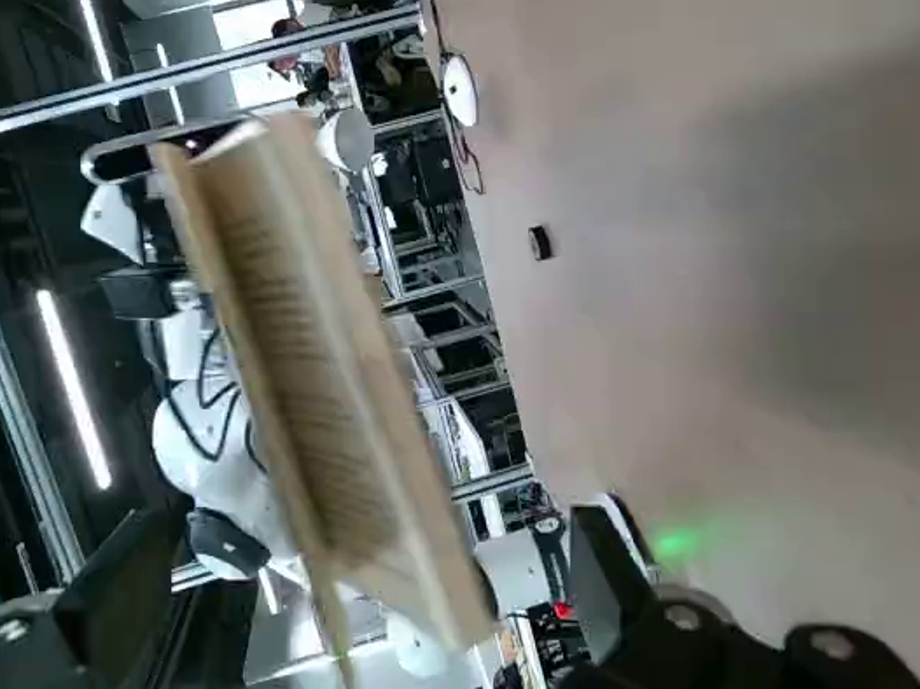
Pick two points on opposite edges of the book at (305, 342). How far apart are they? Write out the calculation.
True span: about 16.4 cm
Opposite edges: (229, 133), (407, 618)
Span in the image = sqrt((407 - 229)^2 + (618 - 133)^2) = 517 px
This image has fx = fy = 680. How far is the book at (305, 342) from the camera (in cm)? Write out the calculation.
Depth = focal length * true span / span in the image = 680 * 16.4 / 517 = 21.6 cm
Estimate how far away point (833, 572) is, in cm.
54.6
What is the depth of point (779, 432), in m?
0.57
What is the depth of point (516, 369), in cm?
159.1
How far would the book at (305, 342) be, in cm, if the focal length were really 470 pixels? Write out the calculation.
Depth = focal length * true span / span in the image = 470 * 16.4 / 517 = 14.9 cm
